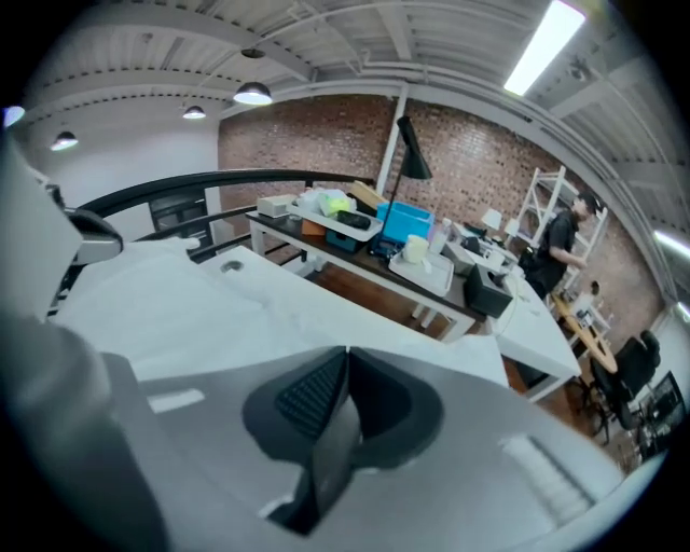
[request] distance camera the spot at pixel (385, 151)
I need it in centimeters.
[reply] ~219.5 cm
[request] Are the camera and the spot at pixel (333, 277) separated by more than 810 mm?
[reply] yes
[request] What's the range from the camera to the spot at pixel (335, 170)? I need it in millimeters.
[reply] ~2687 mm
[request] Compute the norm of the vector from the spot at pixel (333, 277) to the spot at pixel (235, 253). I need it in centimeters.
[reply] ~129.8 cm
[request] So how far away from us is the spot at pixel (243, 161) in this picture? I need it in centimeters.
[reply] ~359.7 cm
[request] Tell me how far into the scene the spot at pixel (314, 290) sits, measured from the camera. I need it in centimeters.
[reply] ~39.9 cm
